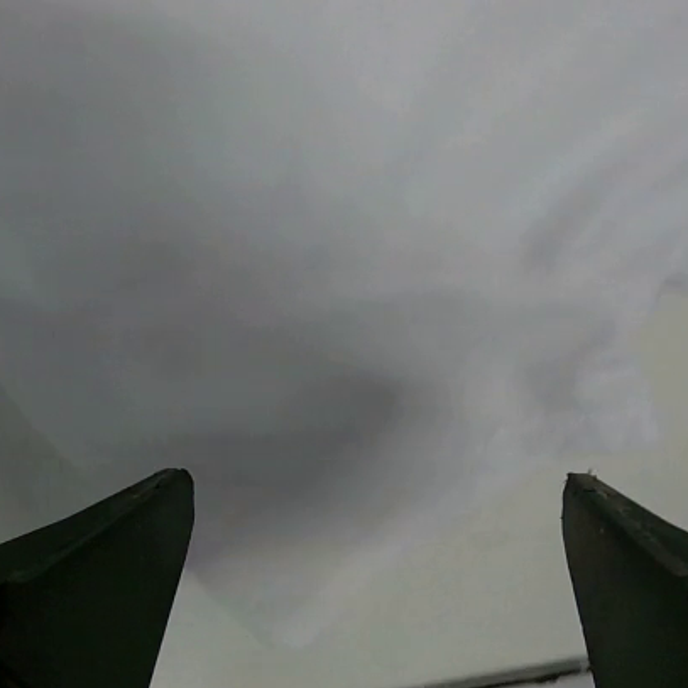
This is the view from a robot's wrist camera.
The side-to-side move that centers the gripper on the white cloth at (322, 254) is 0.014 meters to the left.
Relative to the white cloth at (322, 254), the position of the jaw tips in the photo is lower.
